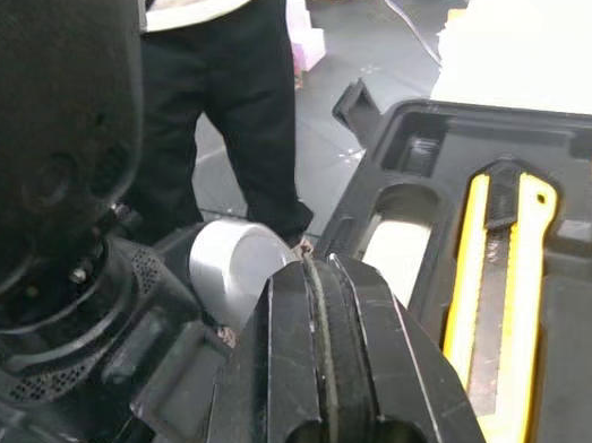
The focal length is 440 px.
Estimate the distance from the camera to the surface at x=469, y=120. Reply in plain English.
About 24.2cm.
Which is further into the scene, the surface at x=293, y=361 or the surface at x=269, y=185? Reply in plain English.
Probably the surface at x=269, y=185.
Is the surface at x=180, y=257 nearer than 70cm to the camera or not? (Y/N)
Y.
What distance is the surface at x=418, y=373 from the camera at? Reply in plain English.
I'd say 6.3cm.
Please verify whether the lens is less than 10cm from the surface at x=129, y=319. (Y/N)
N.
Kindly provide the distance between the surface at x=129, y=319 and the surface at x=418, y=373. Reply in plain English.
About 10.0cm.
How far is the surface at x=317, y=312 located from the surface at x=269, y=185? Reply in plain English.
Somewhere around 80.0cm.
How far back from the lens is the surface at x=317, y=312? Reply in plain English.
7.1cm.
